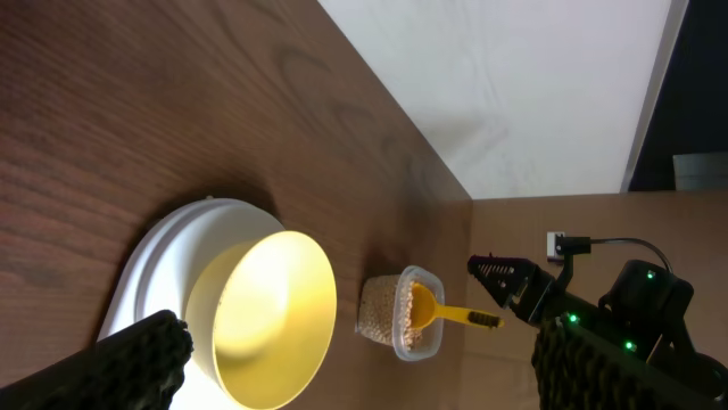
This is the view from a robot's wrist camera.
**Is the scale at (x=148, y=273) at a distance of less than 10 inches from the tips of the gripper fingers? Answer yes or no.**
Yes.

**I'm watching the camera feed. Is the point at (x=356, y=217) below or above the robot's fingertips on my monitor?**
The point at (x=356, y=217) appears above the robot's fingertips in the image.

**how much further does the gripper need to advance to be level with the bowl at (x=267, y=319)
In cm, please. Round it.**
I'd say 16 centimeters.

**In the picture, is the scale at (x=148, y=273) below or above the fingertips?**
In the picture, the scale at (x=148, y=273) is above the fingertips.

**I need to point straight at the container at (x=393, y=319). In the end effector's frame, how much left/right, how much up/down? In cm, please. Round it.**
You'd move 3 centimeters right and 25 centimeters down.

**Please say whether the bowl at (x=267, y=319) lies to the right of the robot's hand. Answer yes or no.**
No.

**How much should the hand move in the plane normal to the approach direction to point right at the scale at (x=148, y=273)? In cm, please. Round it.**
You'd move 14 centimeters left and 7 centimeters down.

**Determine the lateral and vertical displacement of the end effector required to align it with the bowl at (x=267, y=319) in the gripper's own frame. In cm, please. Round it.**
You'd move 8 centimeters left and 14 centimeters down.

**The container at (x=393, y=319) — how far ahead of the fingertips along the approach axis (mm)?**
274 millimeters along the approach axis.

